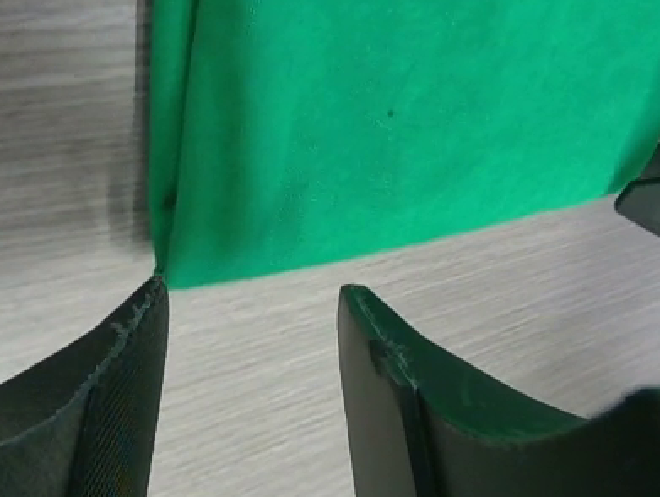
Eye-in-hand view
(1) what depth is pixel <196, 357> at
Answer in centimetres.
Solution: Roughly 20 centimetres from the viewpoint.
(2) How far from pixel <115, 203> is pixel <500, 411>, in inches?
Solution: That's roughly 4 inches.
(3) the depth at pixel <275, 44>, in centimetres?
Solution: Looks like 15 centimetres.
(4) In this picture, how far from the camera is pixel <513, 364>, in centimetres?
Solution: Close to 33 centimetres.
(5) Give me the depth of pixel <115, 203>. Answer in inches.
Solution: Close to 6 inches.
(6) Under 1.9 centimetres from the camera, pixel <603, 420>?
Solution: Nope
